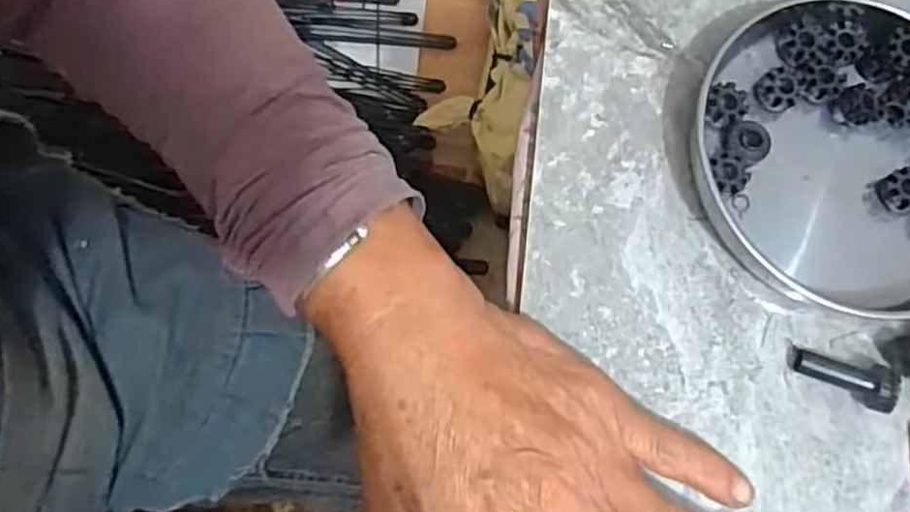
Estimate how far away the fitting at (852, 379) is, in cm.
29.3
